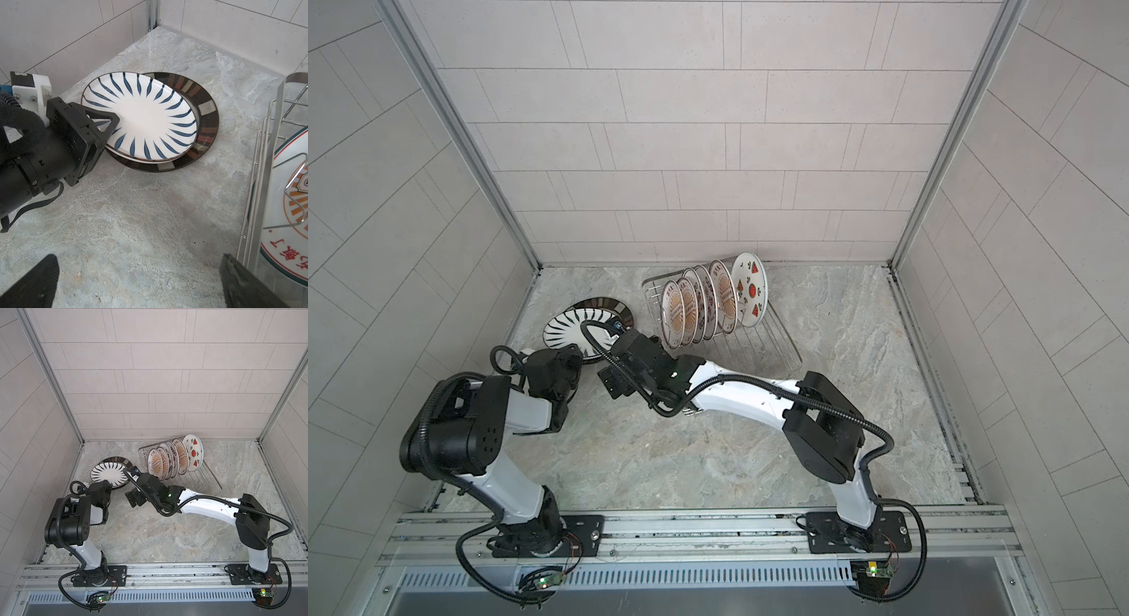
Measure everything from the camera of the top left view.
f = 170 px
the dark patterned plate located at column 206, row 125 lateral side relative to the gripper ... right
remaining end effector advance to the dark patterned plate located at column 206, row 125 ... 24.1 centimetres
